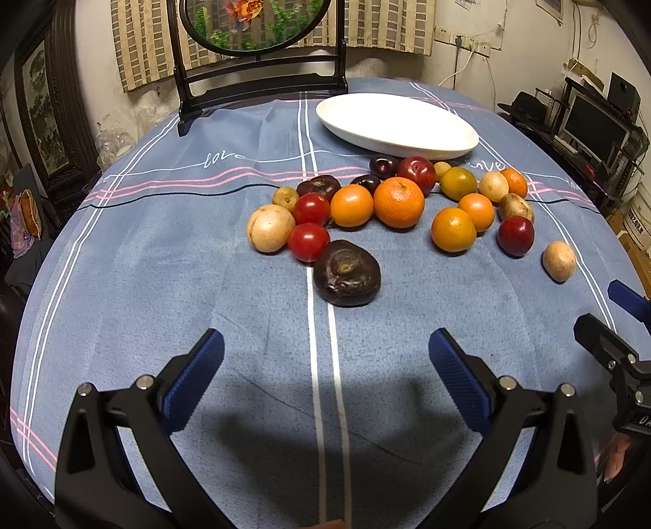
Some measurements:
### Someone wants to drag the pale tan round fruit at (269,224) to the dark purple fruit at (383,166). Do they drag it right or left in the picture?
Right

### Which is it for the shiny round red tomato at (308,239) to reach the white plate at (396,125): farther from the camera, or closer to it?
Farther

### Which way along the image's horizontal axis does the pale tan round fruit at (269,224) need to go to meet the white plate at (396,125)? Reply with left or right.
Right

### Is the shiny round red tomato at (308,239) wider than 2.5 inches across? (yes/no)
No

### Quick one: is the pale tan round fruit at (269,224) farther from the lens than the white plate at (396,125), or closer?
Closer

### With respect to the picture, does the white plate at (396,125) head down or up to reach the shiny round red tomato at (308,239)?
Down

### Up or down in the image: which way must the pale tan round fruit at (269,224) move to reach the white plate at (396,125)?
Up

